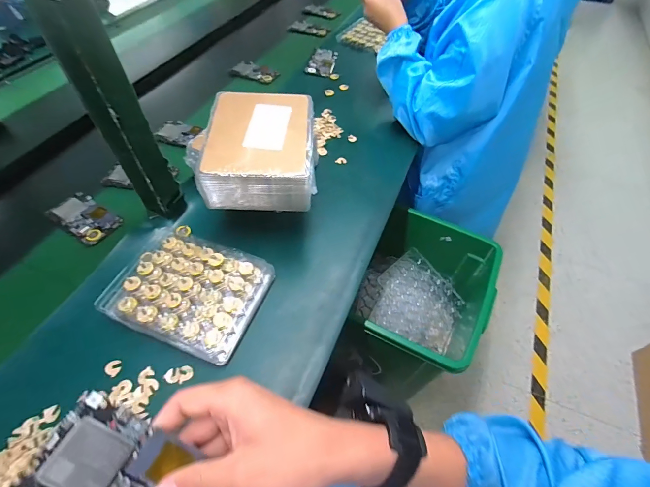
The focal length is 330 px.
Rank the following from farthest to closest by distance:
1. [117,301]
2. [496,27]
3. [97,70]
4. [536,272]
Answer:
1. [536,272]
2. [496,27]
3. [117,301]
4. [97,70]

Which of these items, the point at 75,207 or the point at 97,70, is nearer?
the point at 97,70

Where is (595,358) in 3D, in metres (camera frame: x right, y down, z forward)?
(0.967, 0.413, 1.192)

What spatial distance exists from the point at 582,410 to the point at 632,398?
0.18 m

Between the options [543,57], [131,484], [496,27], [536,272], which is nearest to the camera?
[131,484]

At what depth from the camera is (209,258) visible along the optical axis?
46.3cm

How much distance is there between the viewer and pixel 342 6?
1.11 meters

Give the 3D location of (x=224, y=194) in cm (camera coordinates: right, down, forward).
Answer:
(-13.0, -6.4, 43.1)

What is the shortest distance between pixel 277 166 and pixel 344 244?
18.1cm

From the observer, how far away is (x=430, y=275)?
0.78m

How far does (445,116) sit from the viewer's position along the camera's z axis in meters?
0.62

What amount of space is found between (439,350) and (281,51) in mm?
878

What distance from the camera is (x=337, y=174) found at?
24.44 inches

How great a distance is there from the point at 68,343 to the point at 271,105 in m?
0.40

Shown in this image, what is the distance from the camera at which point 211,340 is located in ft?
1.32

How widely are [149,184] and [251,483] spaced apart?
15.77 inches

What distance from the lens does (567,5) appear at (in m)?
1.10

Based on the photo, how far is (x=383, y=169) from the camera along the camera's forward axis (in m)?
0.63

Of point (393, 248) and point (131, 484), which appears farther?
point (393, 248)

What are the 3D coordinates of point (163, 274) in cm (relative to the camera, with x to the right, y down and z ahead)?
(-21.9, 4.2, 45.1)

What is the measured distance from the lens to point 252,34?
107.2cm

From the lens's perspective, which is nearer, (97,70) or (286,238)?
(97,70)

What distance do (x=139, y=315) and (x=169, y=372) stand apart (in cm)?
8.1
